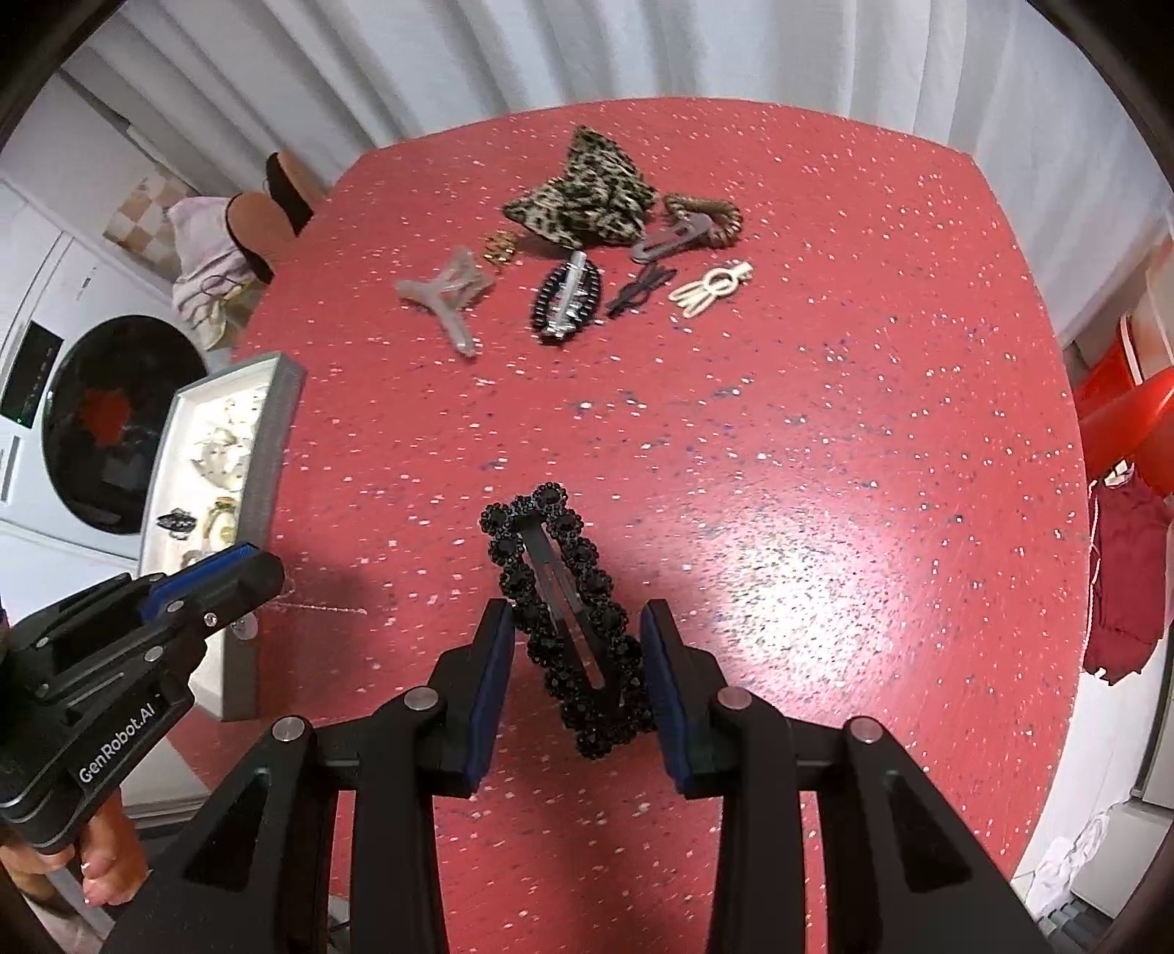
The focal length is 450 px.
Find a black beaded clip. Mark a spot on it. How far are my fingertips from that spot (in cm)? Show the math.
Where the fingertips would meet: pixel (578, 626), depth ≈ 12.9 cm
Black beaded clip: pixel (569, 614), depth ≈ 11.6 cm
Ahead = object depth - fingertip depth = 11.6 - 12.9 = -1.3 cm
Right of the fingertips ≈ -0.2 cm
Down from the fingertips ≈ -0.7 cm
Distance = √(ahead² + right² + down²) = √((-1.3)² + (-0.2)² + (-0.7)²) = 1.5 cm
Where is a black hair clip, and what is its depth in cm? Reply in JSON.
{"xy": [654, 276], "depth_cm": 25.0}
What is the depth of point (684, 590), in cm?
20.5
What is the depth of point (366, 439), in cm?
27.8
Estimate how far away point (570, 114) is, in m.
0.336
